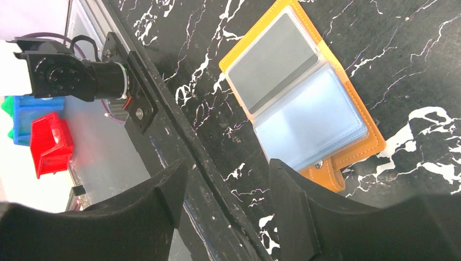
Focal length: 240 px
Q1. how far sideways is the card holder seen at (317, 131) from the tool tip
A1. The side offset from the fingertips to the card holder seen at (317, 131) works out to 7.3 cm to the right.

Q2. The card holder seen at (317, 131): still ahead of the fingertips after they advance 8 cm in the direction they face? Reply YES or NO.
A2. NO

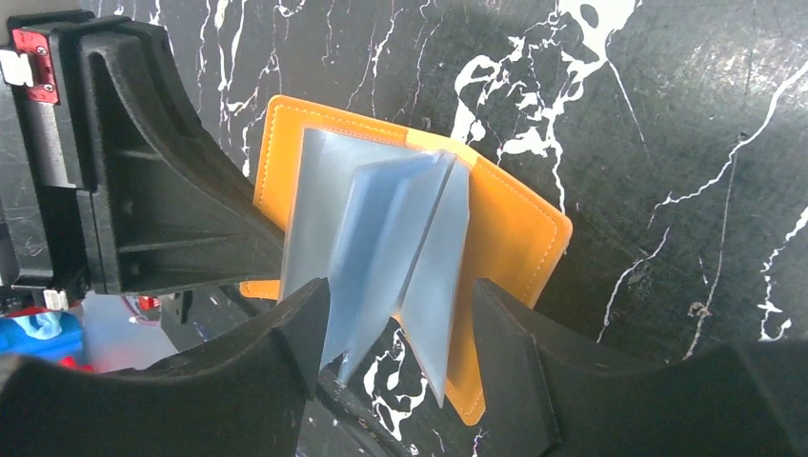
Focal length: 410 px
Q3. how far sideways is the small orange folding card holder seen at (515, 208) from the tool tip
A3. The side offset from the fingertips to the small orange folding card holder seen at (515, 208) works out to 4.3 cm to the right.

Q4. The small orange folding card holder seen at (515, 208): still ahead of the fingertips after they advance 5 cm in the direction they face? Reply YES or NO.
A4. NO

